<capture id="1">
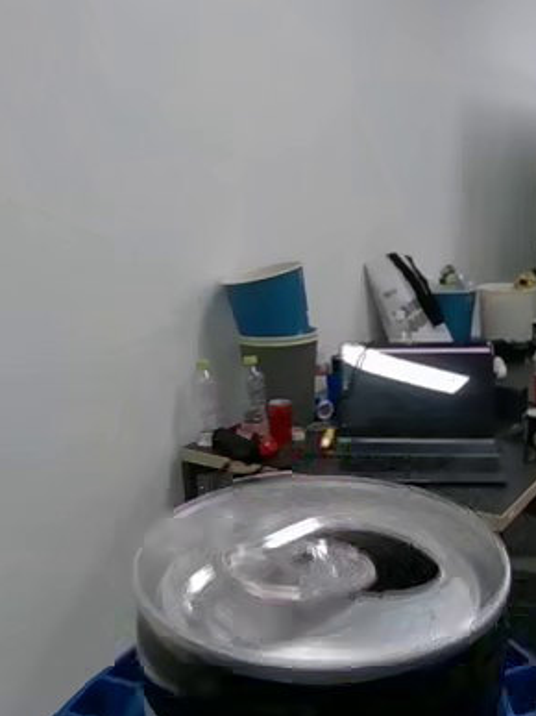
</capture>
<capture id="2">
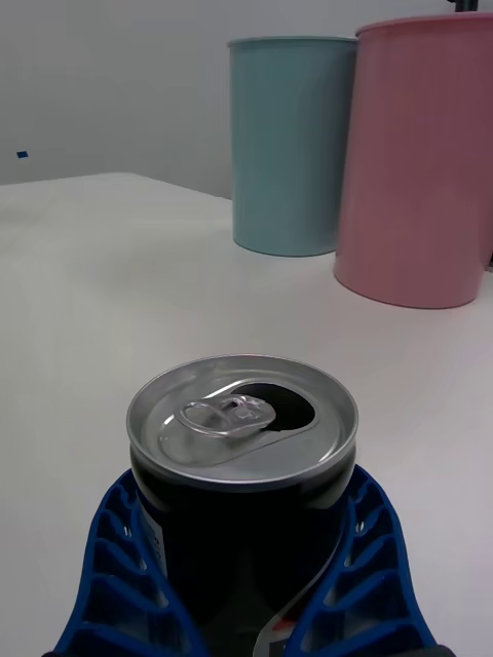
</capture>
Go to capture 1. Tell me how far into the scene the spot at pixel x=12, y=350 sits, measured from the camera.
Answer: about 4.5 feet
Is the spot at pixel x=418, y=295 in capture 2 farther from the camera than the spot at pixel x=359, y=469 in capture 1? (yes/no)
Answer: no
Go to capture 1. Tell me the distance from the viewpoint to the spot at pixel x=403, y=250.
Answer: about 8.3 feet
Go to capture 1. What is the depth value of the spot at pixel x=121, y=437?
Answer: about 5.2 feet
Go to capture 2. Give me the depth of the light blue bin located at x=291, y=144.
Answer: about 1.4 feet
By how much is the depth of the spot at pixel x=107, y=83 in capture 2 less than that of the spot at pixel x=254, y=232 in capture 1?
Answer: 1.8 feet
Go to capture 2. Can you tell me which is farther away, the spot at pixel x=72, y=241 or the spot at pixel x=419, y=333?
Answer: the spot at pixel x=72, y=241
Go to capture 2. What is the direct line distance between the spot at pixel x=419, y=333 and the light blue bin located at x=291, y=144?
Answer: about 0.8 feet
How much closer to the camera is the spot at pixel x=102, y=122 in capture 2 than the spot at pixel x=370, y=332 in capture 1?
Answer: 3.4 feet
